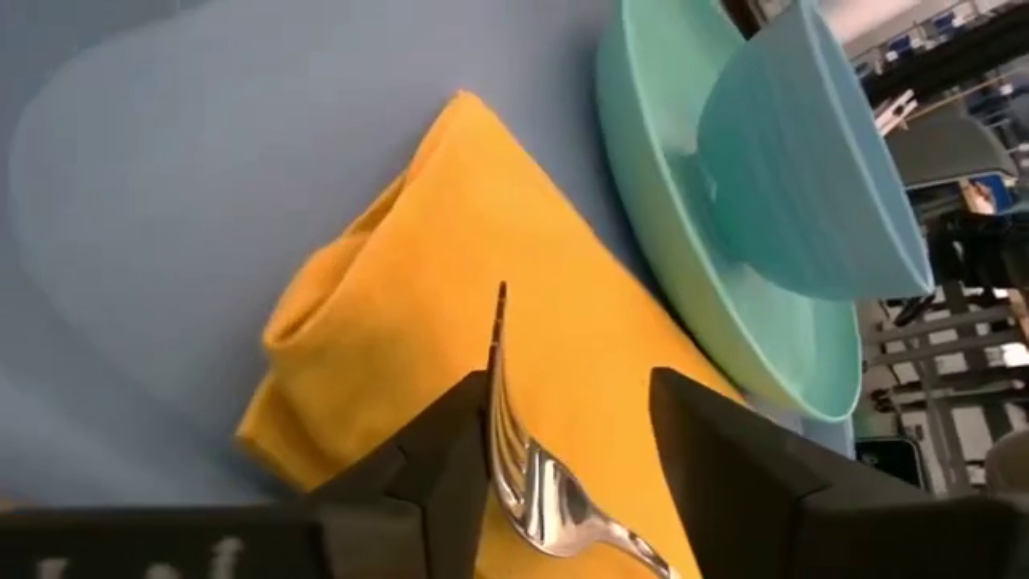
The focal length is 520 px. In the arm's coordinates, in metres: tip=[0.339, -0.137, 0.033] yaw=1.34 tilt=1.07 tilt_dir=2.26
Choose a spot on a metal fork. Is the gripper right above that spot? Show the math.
Metal fork: at (523, 467)
Spot straight below the gripper: (506, 399)
Offset right in the image: about -0.002 m
Offset up in the image: about -0.016 m
Image right, in the arm's axes = (cos(yaw), sin(yaw)) = (cos(1.34), sin(1.34)) = (0.229, 0.973)
Image up, in the arm's axes = (-sin(yaw), cos(yaw)) = (-0.973, 0.229)
Move = offset right * image right + offset up * image up = -0.002 * (0.229, 0.973) + (-0.016) * (-0.973, 0.229) = (0.015, -0.006) m
New position = tip + move = (0.339, -0.137) + (0.015, -0.006) = (0.354, -0.143) m
Distance to move = sqrt(0.015^2 + (-0.006)^2) = 0.016 m
Lined up (within 0.02 m)? 0.016 < 0.02, so yes
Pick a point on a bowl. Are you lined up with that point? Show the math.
Bowl: at (804, 169)
Spot straight below the gripper: (506, 399)
Offset right in the image: about 0.104 m
Offset up in the image: about 0.097 m
Image right, in the arm's axes = (cos(yaw), sin(yaw)) = (cos(1.34), sin(1.34)) = (0.229, 0.973)
Image up, in the arm's axes = (-sin(yaw), cos(yaw)) = (-0.973, 0.229)
Move = offset right * image right + offset up * image up = 0.104 * (0.229, 0.973) + 0.097 * (-0.973, 0.229) = (-0.071, 0.123) m
New position = tip + move = (0.339, -0.137) + (-0.071, 0.123) = (0.268, -0.014) m
Distance to move = sqrt((-0.071)^2 + 0.123^2) = 0.142 m
Lined up (within 0.02 m)? 0.142 >= 0.02, so no
